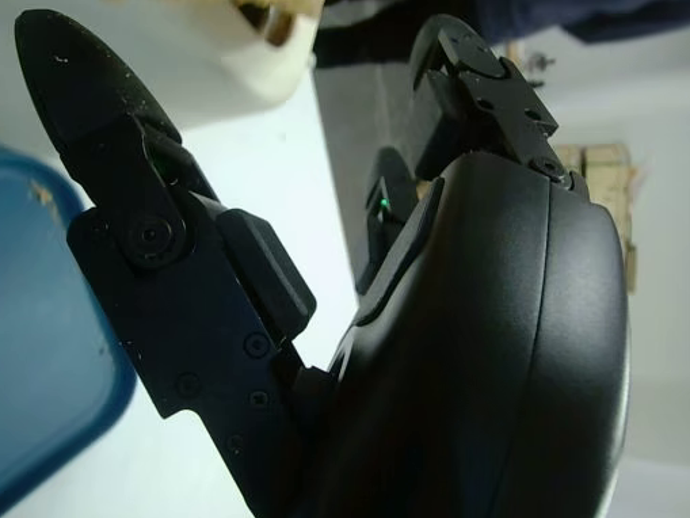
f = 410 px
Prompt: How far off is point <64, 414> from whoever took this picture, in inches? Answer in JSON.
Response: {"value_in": 9.6}

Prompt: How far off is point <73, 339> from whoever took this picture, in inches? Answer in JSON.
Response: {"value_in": 9.8}

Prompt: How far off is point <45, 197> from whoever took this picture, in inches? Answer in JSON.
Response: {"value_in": 9.2}

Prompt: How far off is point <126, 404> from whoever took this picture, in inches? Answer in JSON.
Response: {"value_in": 10.9}

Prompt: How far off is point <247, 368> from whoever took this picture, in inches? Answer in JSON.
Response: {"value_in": 2.7}

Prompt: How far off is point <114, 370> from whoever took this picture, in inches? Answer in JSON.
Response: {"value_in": 10.7}

